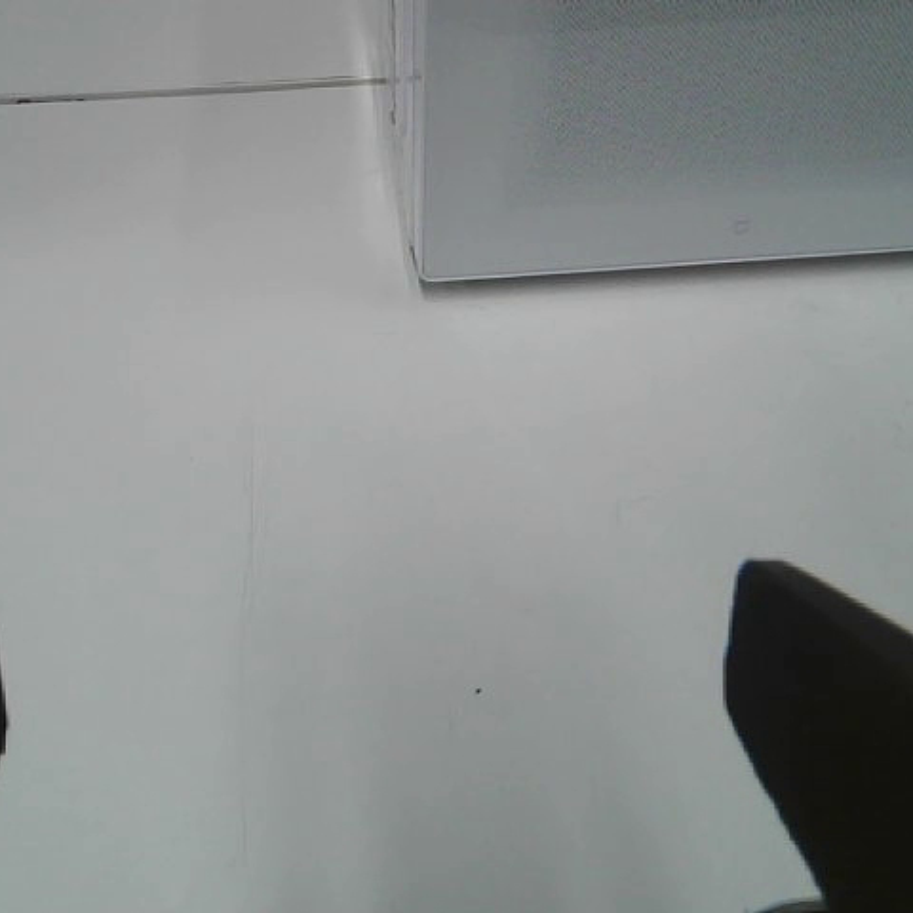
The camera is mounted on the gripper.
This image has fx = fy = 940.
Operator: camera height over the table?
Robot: Roughly 36.2cm
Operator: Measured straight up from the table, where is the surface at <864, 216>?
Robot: Roughly 4.2cm
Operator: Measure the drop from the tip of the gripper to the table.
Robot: Roughly 25.2cm
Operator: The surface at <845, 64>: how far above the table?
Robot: Roughly 13.2cm
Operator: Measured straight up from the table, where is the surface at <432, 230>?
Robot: Roughly 5.3cm
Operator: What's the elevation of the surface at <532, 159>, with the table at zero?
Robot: Roughly 9.6cm
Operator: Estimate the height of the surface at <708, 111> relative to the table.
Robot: Roughly 11.3cm
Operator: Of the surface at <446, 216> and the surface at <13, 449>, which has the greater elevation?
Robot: The surface at <446, 216>
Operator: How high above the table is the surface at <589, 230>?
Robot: Roughly 4.6cm
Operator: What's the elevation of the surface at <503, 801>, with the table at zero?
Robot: Roughly 0.0cm
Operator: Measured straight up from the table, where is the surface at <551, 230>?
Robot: Roughly 4.8cm
